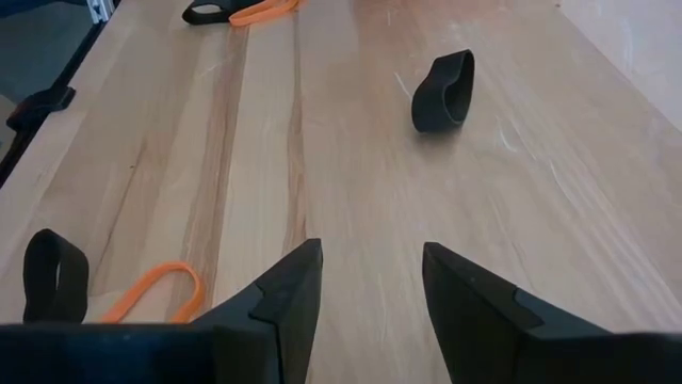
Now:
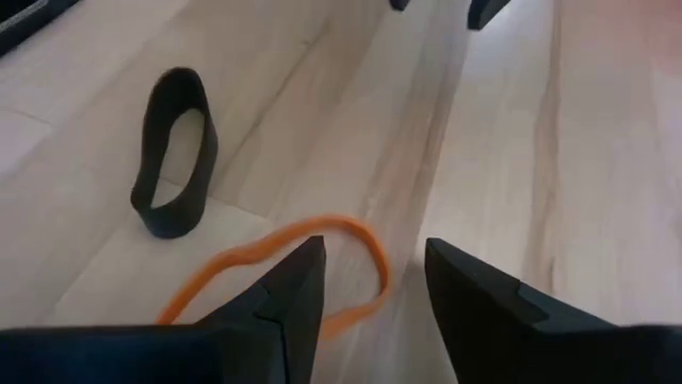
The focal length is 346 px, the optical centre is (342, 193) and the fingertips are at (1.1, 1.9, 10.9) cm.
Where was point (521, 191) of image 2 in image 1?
[281, 185]
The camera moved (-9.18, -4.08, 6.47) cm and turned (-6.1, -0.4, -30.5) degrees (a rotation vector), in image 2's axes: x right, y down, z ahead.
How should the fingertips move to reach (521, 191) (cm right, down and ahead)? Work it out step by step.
Same point in image 1: (281, 185)
Lens distortion: small
Without the rotation = (281, 185) rotated by (6.1, 0.4, 30.5) degrees = (305, 120)
Parallax in x = 305 − 521 = -216 px
Pixels from centre = 305 − 342 = -37 px
Depth = (focal length × move right − pixels from centre × move ahead) ÷ parallax = (346 × (-9.18) − (-37) × 6.47) ÷ (-216) = (-3176.28 − (-239.39)) ÷ (-216) = -2936.89 ÷ (-216) = 13.6 cm
Right of the camera = (x − centre x) × depth ÷ focal length = (521 − 342) × 13.6 ÷ 346 = 7.0 cm
Down from the camera = (y − centre y) × depth ÷ focal length = (191 − 193) × 13.6 ÷ 346 = -0.1 cm
From the fingertips = (right, down, depth) − fingertips = (7.0, -0.1, 13.6) − (1.1, 1.9, 10.9) = (5.9, -2.0, 2.7) cm
Would closing now pinch that exact spot? no
